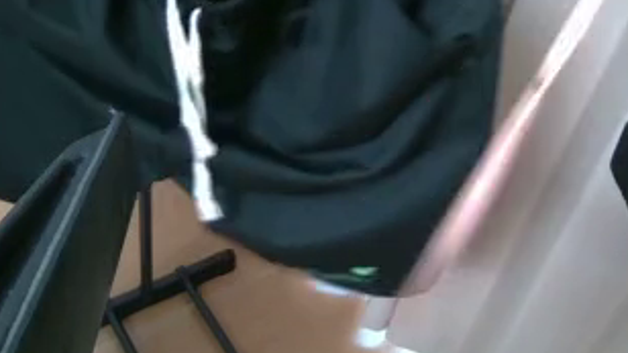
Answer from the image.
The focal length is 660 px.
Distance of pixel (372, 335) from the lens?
Around 138.8 centimetres.
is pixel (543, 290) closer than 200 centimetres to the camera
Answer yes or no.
yes
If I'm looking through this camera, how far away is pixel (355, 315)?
Roughly 144.1 centimetres.
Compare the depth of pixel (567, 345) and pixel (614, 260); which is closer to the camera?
Pixel (614, 260), I think.
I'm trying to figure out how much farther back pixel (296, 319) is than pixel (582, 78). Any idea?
Pixel (296, 319) sits 54.1 centimetres further back.
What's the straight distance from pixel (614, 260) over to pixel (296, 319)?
~69.8 centimetres
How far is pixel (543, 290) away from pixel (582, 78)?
Straight line: 34.0 centimetres.
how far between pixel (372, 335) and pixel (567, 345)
My estimate is 44.1 centimetres.
